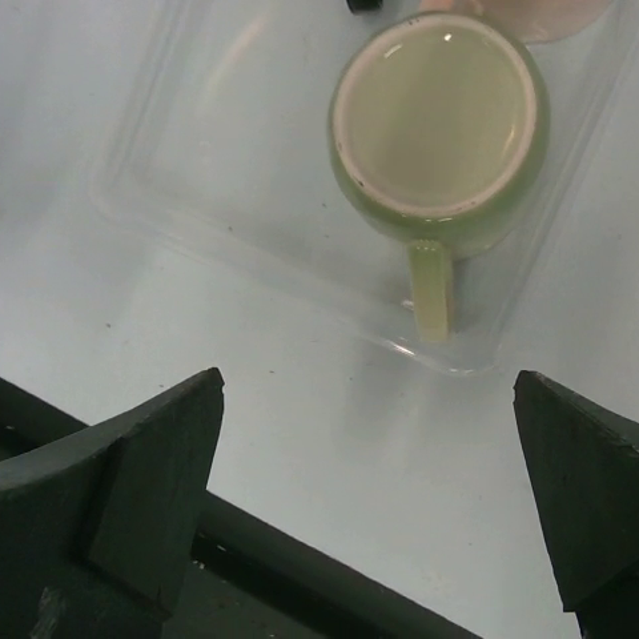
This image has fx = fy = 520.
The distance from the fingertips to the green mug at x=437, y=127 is 98 mm.
